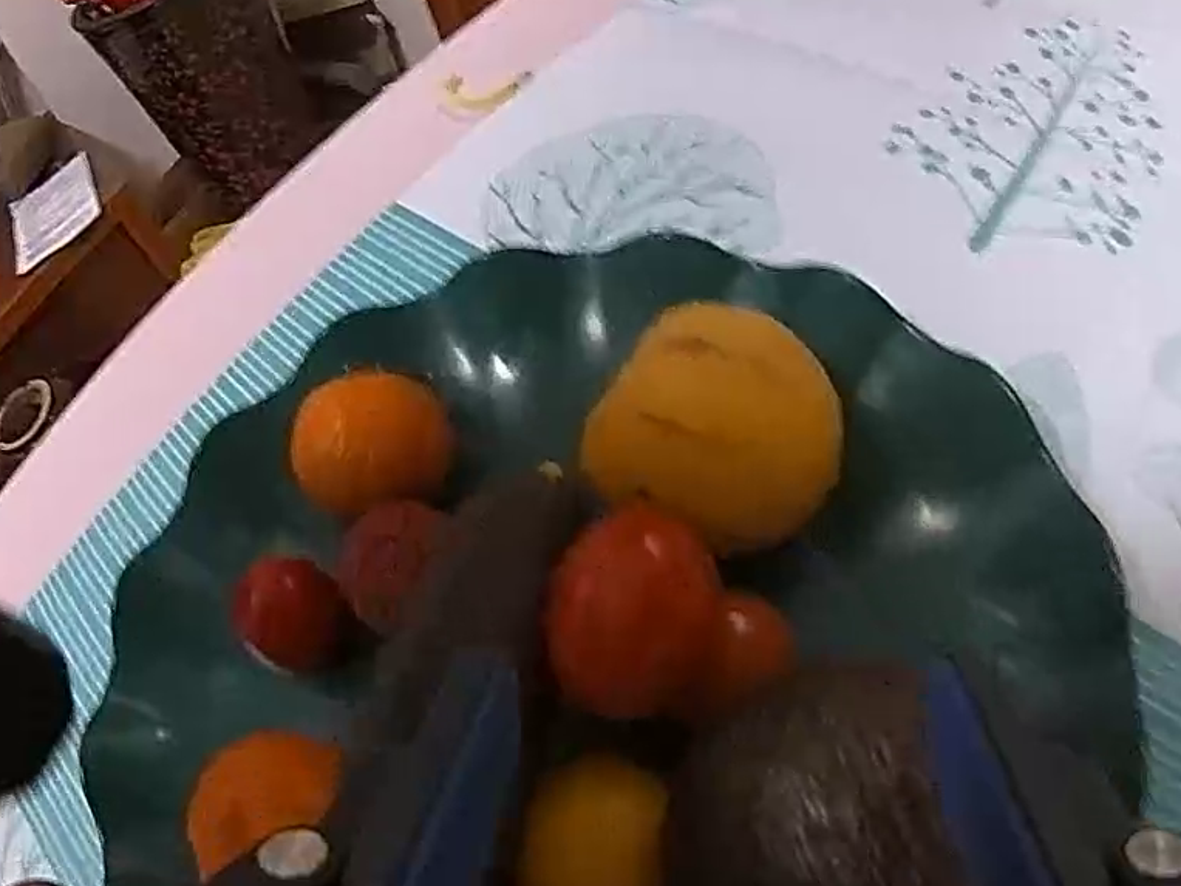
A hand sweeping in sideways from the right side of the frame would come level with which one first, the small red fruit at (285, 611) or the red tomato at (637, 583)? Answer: The red tomato.
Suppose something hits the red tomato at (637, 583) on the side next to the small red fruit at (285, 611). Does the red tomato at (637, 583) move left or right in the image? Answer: Right.
